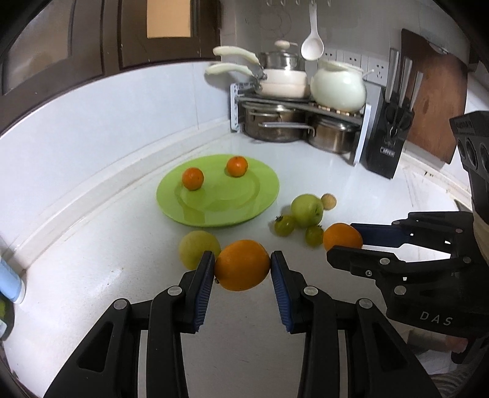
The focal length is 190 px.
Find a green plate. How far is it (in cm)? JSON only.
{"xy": [226, 196], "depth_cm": 32.3}
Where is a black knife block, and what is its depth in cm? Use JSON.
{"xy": [388, 138], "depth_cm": 34.0}
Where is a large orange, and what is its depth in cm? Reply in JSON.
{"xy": [241, 269], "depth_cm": 10.8}
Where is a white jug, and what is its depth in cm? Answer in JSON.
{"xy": [339, 86], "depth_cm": 32.8}
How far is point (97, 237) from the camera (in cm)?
25.2
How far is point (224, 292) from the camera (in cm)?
19.7
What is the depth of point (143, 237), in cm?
25.8
